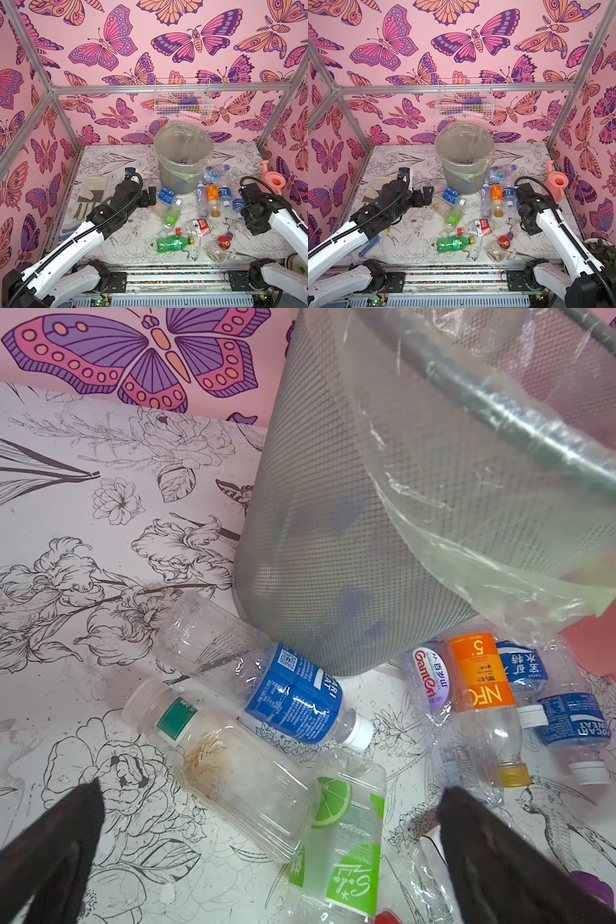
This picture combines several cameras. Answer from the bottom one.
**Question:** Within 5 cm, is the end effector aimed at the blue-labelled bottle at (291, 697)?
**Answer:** No.

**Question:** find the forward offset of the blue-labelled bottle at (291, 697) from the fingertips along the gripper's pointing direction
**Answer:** 16.5 cm ahead.

